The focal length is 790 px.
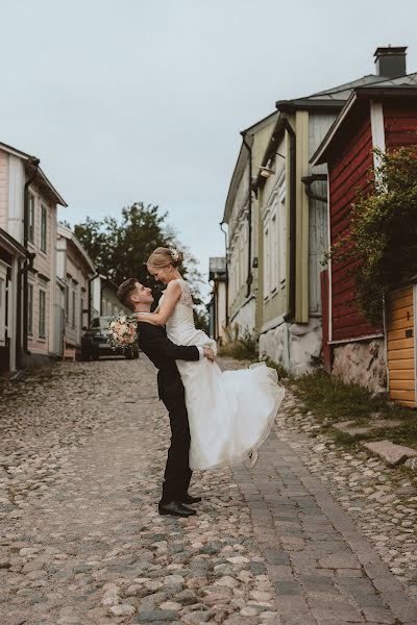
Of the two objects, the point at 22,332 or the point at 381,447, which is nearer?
the point at 381,447

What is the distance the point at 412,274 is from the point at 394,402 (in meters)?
1.75

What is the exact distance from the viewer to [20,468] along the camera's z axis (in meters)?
7.80

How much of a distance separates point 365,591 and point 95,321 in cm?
2589

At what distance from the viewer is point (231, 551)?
15.0 ft

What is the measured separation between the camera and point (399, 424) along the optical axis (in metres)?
8.84

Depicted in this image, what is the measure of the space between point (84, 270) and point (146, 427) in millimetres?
27327

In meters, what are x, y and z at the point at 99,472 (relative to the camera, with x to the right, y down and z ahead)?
(-1.05, 1.54, 7.57)

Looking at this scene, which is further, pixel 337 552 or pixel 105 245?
pixel 105 245

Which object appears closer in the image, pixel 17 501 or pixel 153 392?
pixel 17 501

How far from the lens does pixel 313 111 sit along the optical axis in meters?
15.3

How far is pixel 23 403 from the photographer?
1366cm

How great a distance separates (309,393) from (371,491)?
600cm

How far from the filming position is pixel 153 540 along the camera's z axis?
4.91 meters

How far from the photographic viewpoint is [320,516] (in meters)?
5.52

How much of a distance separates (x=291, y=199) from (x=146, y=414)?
5395mm

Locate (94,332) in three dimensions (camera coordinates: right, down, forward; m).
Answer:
(-4.02, 0.72, 27.70)

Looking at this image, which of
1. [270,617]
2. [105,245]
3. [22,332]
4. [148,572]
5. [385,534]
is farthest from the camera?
[105,245]

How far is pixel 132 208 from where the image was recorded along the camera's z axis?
5069 centimetres

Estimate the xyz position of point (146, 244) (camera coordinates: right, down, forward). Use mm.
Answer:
(-3932, -4328, 49906)

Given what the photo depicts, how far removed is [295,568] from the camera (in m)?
4.25

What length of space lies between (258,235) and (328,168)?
7683 mm

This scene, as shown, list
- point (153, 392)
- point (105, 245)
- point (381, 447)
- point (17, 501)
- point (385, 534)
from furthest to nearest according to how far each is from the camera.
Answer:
1. point (105, 245)
2. point (153, 392)
3. point (381, 447)
4. point (17, 501)
5. point (385, 534)
